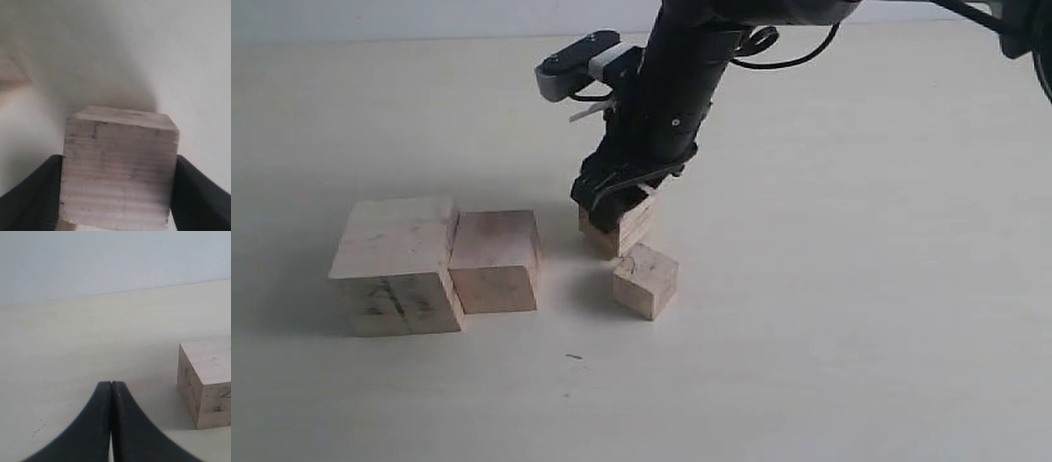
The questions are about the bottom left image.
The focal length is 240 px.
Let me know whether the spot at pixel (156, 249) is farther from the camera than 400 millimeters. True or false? True.
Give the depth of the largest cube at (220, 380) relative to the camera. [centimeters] 25.6 centimeters.
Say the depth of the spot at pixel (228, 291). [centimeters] 58.5 centimeters.
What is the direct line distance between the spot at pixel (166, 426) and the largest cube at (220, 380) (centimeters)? 9.2 centimeters.
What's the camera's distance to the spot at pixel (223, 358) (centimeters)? 28.4 centimeters.
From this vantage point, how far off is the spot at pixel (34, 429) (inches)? 12.9 inches.
